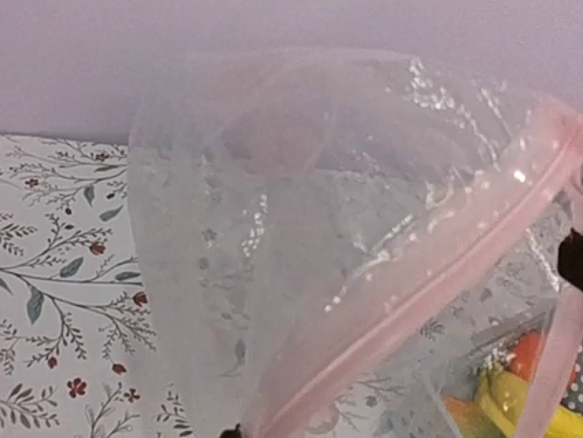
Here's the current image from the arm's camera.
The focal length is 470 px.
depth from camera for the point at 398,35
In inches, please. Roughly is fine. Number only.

20

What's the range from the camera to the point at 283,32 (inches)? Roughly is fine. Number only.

20

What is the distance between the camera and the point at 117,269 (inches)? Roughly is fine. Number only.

17

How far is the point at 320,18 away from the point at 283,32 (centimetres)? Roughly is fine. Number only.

4

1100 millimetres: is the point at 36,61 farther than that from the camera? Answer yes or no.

no

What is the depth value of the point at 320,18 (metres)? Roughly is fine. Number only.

0.49

